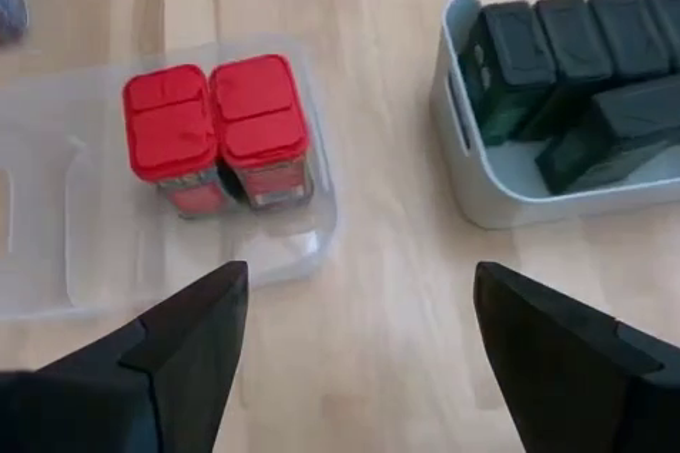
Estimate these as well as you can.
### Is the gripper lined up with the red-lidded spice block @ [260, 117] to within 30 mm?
no

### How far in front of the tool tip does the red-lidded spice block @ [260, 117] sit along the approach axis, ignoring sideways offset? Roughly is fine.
152 mm

